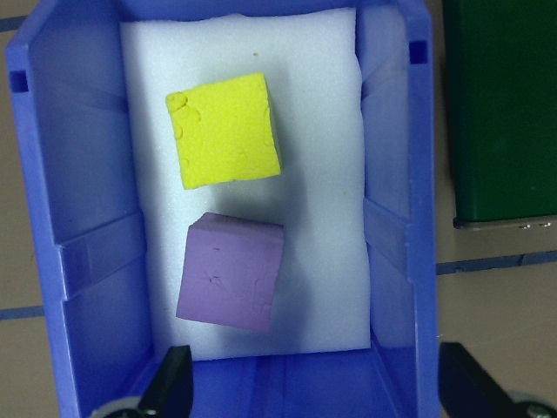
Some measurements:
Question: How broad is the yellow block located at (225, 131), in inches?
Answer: 2.2 inches

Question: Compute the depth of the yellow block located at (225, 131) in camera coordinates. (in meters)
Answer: 0.229 meters

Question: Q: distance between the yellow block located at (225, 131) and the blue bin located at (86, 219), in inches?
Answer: 3.7 inches

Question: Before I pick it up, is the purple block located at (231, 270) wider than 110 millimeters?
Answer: No

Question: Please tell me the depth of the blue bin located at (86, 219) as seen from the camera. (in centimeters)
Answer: 23.0 centimeters

